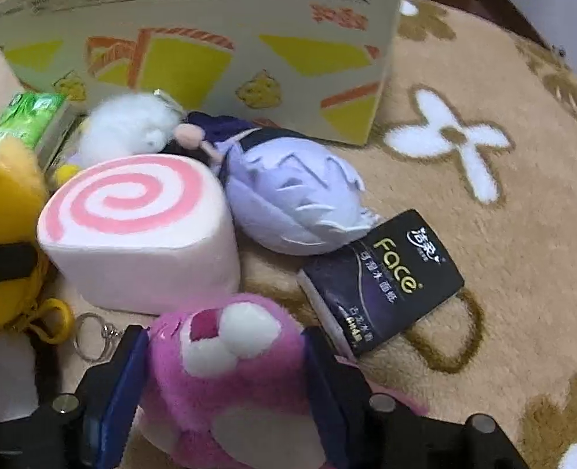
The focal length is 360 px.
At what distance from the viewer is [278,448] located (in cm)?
10.3

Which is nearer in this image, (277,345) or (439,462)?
(439,462)

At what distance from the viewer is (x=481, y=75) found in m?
0.250

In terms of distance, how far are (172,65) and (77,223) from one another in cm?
10.4

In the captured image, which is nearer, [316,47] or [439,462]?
[439,462]

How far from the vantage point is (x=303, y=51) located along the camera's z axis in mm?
153

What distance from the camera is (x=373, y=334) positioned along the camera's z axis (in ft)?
0.440

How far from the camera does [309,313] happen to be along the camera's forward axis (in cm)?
15.8

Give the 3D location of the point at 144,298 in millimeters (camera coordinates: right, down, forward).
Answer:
(-59, 27, 138)

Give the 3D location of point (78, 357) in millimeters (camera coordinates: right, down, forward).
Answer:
(-98, 59, 142)

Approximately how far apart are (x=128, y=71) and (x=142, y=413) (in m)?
0.175

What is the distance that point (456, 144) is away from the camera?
21.1cm

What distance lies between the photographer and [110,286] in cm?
13.0

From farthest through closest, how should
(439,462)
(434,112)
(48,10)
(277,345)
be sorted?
(434,112)
(48,10)
(277,345)
(439,462)

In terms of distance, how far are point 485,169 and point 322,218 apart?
14.5 centimetres

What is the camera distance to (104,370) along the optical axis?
82 millimetres

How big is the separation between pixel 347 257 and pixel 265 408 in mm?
70

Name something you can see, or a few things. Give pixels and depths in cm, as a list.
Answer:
- swirl-roll cushion (139,236): 11.0 cm
- pink bear plush (243,381): 10.4 cm
- dark tissue pack (388,282): 14.3 cm
